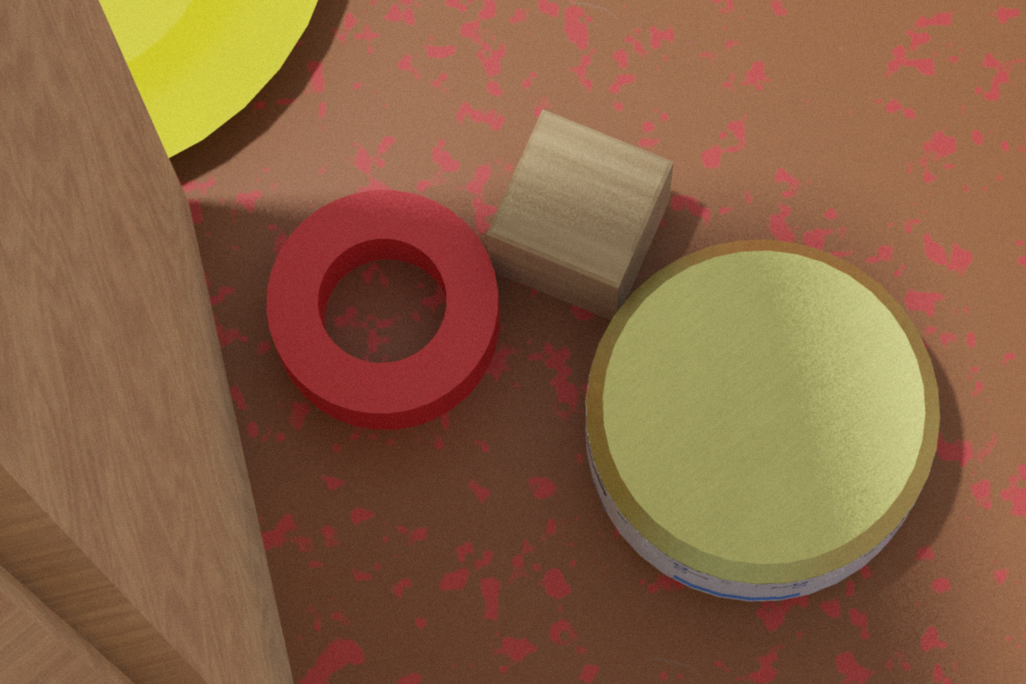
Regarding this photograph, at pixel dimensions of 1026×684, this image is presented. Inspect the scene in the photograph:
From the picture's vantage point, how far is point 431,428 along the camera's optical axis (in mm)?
724

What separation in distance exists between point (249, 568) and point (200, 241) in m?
0.12

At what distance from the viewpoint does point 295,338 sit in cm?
71.1

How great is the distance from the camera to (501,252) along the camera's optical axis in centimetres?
71.1

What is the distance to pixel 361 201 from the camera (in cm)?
71.9

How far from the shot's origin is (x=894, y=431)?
0.69m

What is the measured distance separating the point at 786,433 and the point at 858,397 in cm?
1.9

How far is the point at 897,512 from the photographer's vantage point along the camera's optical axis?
2.241 feet

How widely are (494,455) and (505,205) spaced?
2.56 inches

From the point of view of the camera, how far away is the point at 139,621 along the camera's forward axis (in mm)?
417

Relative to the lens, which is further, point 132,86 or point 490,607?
point 490,607

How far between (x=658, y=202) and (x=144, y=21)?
14.6cm

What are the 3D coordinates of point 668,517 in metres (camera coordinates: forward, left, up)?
(0.682, -0.037, -0.041)

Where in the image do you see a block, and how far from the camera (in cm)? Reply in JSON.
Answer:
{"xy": [579, 215], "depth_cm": 70.1}

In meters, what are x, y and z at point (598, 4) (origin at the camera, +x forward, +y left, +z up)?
(0.751, -0.022, 0.088)

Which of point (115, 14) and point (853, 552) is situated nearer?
point (853, 552)

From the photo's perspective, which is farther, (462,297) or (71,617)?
(462,297)

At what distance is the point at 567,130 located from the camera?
0.71 m
